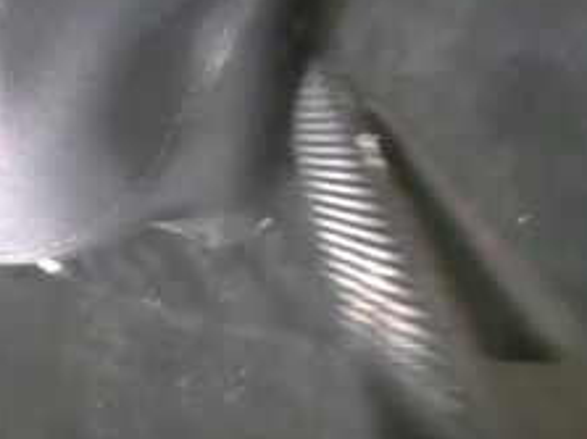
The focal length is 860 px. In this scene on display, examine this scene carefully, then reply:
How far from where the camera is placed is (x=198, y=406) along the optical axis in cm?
25.1

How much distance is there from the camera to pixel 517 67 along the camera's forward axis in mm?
171

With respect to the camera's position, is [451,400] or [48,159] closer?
[451,400]

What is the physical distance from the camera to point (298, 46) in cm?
17.8

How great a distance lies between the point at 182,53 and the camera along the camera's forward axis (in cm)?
15.5

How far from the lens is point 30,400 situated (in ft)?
0.899

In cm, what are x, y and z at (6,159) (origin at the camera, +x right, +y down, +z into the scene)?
(-5.7, -1.2, 16.4)

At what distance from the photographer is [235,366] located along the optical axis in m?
0.237

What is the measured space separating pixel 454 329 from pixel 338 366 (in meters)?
0.140

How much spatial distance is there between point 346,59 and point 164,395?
0.122 m

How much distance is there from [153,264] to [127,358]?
0.127 feet

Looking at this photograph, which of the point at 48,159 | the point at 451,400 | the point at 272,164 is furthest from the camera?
the point at 272,164

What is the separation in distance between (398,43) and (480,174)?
0.105ft

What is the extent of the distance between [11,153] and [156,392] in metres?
0.110

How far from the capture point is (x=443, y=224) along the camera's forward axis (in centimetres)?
10.0

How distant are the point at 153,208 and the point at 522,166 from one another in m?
0.073

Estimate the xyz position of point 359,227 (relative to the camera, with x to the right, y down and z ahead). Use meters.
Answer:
(0.007, 0.001, 0.101)

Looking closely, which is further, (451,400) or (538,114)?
(538,114)

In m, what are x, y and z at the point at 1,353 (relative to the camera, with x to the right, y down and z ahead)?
(-0.092, 0.044, 0.266)

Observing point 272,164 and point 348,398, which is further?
point 348,398

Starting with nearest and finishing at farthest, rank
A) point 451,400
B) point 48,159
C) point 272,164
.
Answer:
point 451,400 < point 48,159 < point 272,164

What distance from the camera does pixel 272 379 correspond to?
23.6 centimetres

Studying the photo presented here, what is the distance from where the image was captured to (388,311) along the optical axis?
94 millimetres
